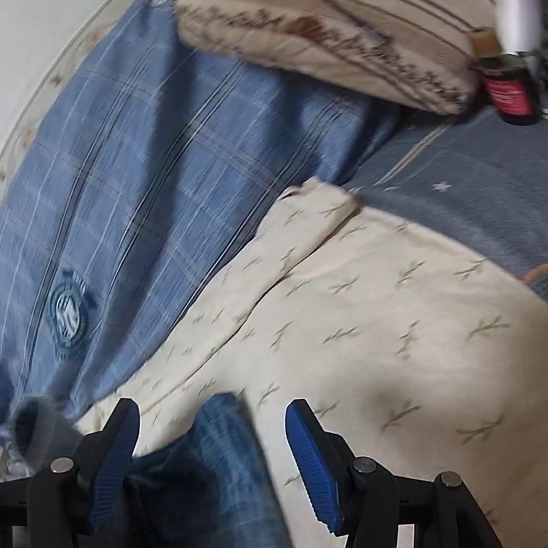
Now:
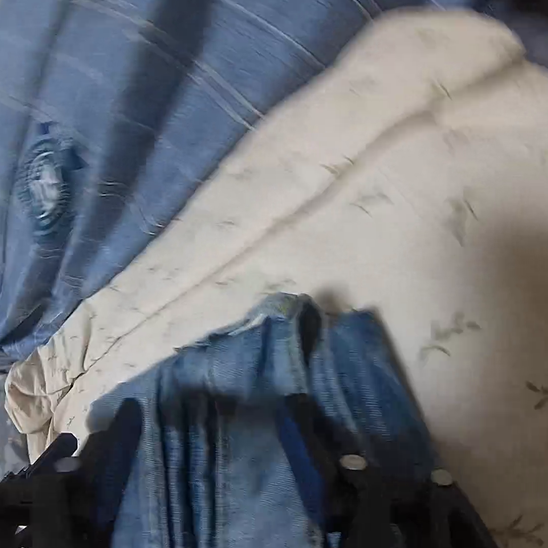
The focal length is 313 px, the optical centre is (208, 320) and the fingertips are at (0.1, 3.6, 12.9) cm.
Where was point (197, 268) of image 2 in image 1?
[171, 380]
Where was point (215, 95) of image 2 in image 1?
[181, 264]
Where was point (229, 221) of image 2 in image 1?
[188, 349]
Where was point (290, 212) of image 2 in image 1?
[219, 344]
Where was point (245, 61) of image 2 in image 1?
[197, 239]
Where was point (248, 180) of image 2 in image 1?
[198, 323]
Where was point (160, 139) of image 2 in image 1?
[148, 293]
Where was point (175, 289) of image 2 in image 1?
[159, 394]
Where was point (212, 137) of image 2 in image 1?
[180, 293]
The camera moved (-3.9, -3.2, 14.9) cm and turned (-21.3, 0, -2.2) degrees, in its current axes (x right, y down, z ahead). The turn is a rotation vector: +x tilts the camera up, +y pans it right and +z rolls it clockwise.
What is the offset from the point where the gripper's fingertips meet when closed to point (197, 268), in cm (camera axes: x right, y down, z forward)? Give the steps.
In image 1: (171, 380)
Lens distortion: small
Without the rotation = (171, 380) rotated by (21.3, 0, 2.2) degrees = (171, 261)
Shift in x = 171 - 197 = -26 px
Pixels from centre = 171 - 208 = -37 px
Depth = (focal length * move right - pixels from centre * move ahead) / shift = (313 * (-3.9) - (-37) * 14.9) / (-26) = (-1220.7 - (-551.3)) / (-26) = -669.4 / (-26) = 25.7 cm
Right of the camera = (x - centre x) * depth / focal length = (197 - 208) * 25.7 / 313 = -0.9 cm
Down from the camera = (y - centre y) * depth / focal length = (268 - 320) * 25.7 / 313 = -4.3 cm
From the fingertips = (right, down, depth) - fingertips = (-0.9, -4.3, 25.7) - (0.1, 3.6, 12.9) = (-1.0, -7.9, 12.8) cm
Would closing now pinch that exact spot? no
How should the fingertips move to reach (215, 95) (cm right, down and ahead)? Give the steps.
In image 1: (181, 264)
Lens distortion: too large to triangulate
Estimated depth: about 22.3 cm
Right of the camera: about 0.6 cm
Down from the camera: about -19.8 cm
From the fingertips = (right, down, depth) - fingertips = (0.6, -19.8, 22.3) - (0.1, 3.6, 12.9) = (0.5, -23.4, 9.4) cm
Would closing now pinch that exact spot? no
